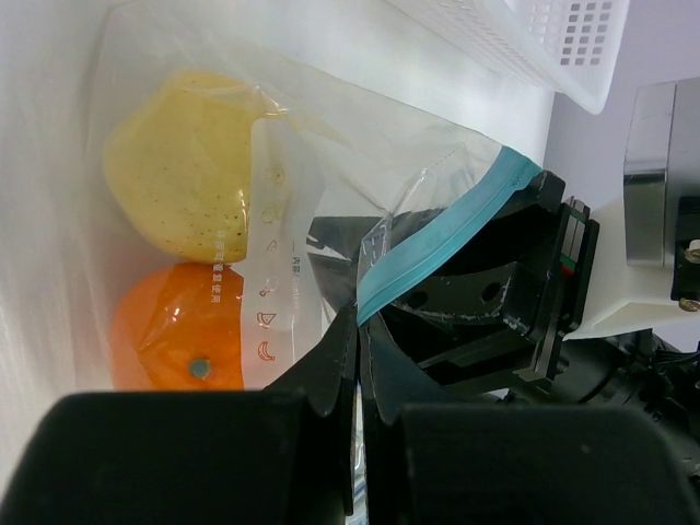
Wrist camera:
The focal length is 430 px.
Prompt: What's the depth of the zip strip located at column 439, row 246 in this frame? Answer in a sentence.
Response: The zip strip located at column 439, row 246 lies at roughly 13.7 cm from the camera.

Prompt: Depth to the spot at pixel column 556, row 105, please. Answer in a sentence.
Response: The spot at pixel column 556, row 105 is at a depth of 66.1 cm.

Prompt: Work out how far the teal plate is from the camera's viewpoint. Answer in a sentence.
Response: This photo doesn't show any teal plate.

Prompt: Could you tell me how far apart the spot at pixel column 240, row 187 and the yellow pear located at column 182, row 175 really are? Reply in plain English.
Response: Straight-line distance, the spot at pixel column 240, row 187 to the yellow pear located at column 182, row 175: 2.4 cm.

